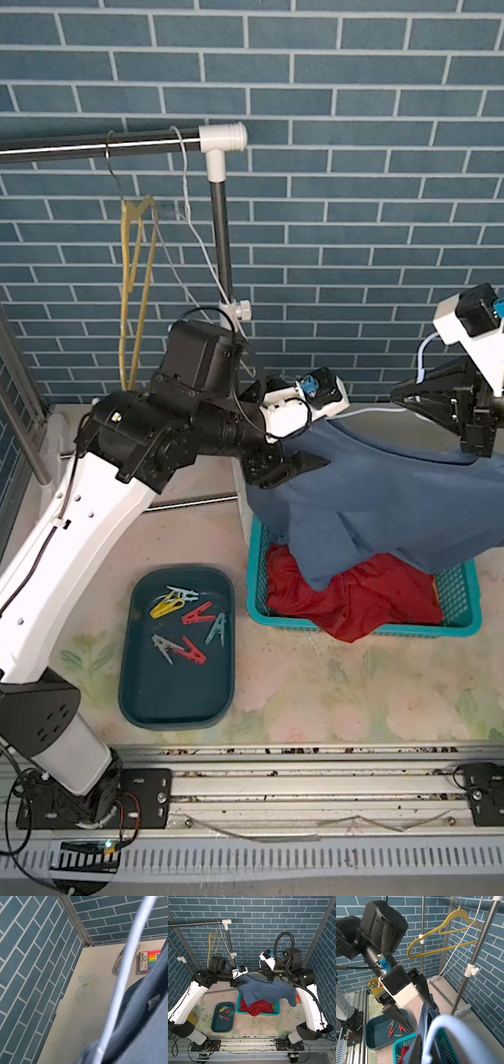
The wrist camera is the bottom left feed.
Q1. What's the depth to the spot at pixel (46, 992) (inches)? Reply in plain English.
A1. Seen from the camera, the spot at pixel (46, 992) lies at a depth of 27.0 inches.

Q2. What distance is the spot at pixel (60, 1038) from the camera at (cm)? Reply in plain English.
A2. The spot at pixel (60, 1038) is at a depth of 61.7 centimetres.

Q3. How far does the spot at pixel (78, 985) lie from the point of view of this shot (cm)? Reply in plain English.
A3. In this image, the depth of the spot at pixel (78, 985) is roughly 72.8 centimetres.

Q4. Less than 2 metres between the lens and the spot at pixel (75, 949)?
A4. Yes.

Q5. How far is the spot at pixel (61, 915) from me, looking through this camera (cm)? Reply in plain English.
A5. The z-distance from the camera to the spot at pixel (61, 915) is 78.0 centimetres.

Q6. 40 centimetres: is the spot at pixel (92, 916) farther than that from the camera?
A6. Yes.

